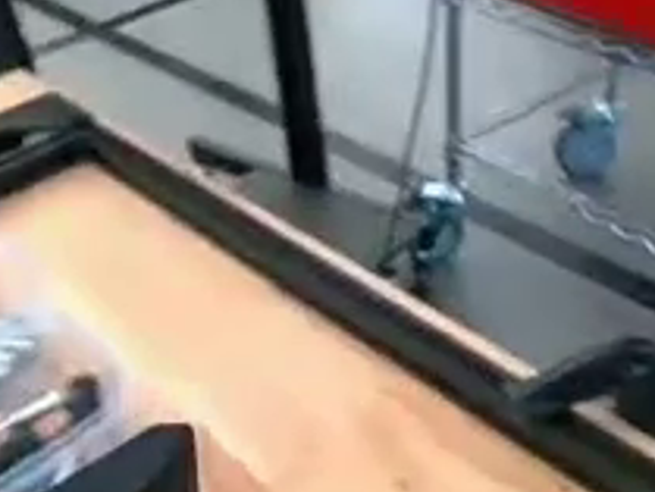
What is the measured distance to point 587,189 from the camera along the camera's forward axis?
191.1 cm

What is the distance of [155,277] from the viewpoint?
1.954ft

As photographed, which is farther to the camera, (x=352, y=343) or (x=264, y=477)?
(x=352, y=343)

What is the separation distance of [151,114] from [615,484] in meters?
2.133

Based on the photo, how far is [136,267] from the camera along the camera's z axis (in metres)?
0.607

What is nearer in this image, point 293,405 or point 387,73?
point 293,405

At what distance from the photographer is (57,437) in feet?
1.550

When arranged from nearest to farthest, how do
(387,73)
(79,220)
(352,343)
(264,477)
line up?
1. (264,477)
2. (352,343)
3. (79,220)
4. (387,73)

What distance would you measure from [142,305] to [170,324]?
1.03 inches

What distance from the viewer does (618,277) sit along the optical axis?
5.580 feet

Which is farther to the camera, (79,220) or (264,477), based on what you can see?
(79,220)

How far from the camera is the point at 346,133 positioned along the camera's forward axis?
2244 millimetres

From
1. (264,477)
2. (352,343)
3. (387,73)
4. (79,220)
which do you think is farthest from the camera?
(387,73)

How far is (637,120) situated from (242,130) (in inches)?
34.14

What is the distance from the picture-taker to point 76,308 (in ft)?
1.897

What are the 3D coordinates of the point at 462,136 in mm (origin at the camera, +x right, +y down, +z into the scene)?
(237, -189, 1767)

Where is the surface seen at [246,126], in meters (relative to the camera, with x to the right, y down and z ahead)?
(-0.180, -0.268, 2.336)

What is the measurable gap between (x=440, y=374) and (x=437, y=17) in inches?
47.91

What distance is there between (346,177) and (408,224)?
13.36 inches

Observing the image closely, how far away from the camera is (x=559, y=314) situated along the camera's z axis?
1657mm

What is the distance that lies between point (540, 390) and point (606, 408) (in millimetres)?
34

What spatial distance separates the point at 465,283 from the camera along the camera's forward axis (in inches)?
68.99

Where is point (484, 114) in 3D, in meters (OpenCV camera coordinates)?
(0.301, -0.248, 1.931)
